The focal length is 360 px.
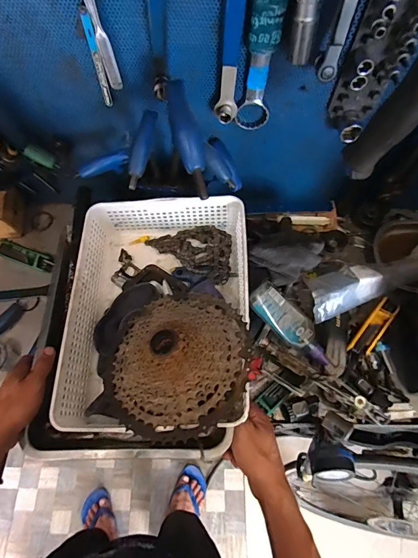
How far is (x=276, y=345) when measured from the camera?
60.0 centimetres

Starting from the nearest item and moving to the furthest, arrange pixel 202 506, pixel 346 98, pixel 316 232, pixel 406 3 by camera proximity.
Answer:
pixel 406 3, pixel 346 98, pixel 316 232, pixel 202 506

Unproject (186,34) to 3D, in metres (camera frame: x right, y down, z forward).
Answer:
(-0.029, -0.306, 0.435)

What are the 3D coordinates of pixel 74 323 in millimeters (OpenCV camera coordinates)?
(-188, 62, 491)

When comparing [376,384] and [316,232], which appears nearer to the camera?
[376,384]

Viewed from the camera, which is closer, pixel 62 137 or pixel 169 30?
pixel 169 30

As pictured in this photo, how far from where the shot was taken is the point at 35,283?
0.668m

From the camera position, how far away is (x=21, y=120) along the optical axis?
540 millimetres

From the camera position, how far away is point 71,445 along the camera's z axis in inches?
19.31

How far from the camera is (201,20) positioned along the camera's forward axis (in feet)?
1.384

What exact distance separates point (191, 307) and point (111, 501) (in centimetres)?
107.9

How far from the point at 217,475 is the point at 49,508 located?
58.2 centimetres

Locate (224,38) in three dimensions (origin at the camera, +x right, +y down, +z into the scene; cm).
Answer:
(1.9, -29.5, 42.8)

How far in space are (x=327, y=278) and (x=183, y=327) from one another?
30.1cm

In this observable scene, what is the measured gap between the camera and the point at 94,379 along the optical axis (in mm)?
524

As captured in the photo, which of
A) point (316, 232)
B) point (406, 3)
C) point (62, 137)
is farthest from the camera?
point (316, 232)

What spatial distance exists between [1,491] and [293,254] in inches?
51.73

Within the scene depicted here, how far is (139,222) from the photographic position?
1.920 feet

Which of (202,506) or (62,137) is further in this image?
(202,506)

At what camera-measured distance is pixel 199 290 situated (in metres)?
0.501

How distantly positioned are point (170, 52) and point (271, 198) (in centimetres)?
33.8

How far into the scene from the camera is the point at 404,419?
0.586 metres

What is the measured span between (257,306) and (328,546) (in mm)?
1079
